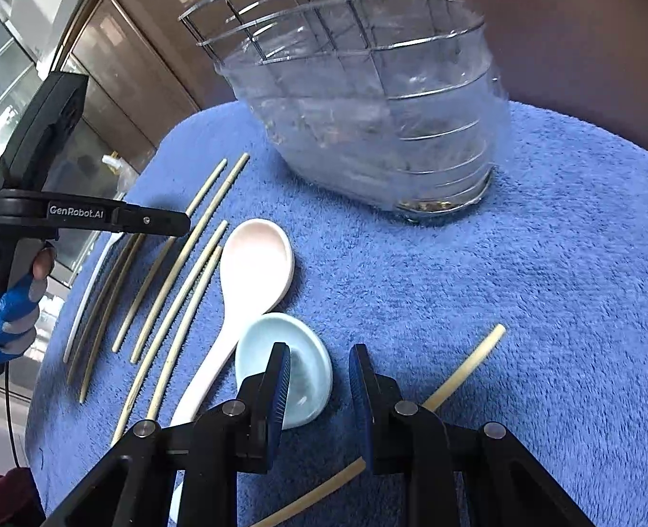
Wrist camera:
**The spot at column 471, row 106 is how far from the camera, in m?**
It's about 0.090 m away.

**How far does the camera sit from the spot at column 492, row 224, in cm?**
About 14.7 cm from the camera.

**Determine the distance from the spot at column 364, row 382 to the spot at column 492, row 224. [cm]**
Approximately 11.6 cm.

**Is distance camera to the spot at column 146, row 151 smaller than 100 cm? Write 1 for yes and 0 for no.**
1

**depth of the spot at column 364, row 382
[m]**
About 0.093 m from the camera.

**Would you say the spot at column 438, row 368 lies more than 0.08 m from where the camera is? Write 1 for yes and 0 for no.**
1

